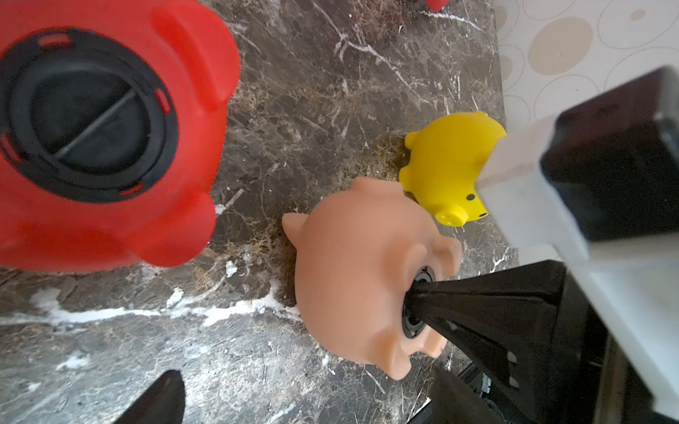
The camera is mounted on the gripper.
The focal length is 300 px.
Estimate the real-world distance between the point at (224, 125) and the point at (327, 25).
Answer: 9 inches.
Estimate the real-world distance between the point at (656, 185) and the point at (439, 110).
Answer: 16 inches.
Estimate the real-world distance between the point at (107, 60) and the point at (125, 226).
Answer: 2 inches.
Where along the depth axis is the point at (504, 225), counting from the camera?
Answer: 4 inches.
